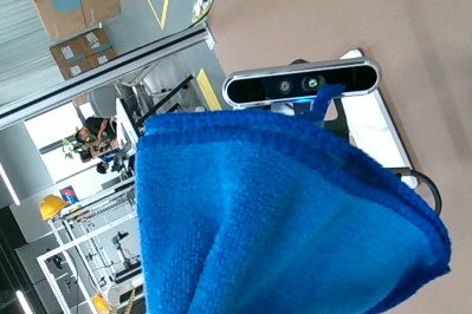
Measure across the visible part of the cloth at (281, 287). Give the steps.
Physical size: about 11.1 cm
Opposite edges: (146, 299), (443, 274)
Size in pixels = sqrt((443 - 146)^2 + (299 - 274)^2) = 298 px
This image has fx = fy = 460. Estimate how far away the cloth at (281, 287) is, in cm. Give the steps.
Distance = focal length * physical size / size in pixels = 460 * 11.1 / 298 = 17.1 cm
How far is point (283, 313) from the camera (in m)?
0.17
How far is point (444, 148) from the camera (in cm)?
62.8
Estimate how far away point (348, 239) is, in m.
0.17
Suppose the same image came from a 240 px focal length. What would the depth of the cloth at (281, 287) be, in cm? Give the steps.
Distance = focal length * physical size / size in pixels = 240 * 11.1 / 298 = 8.9 cm
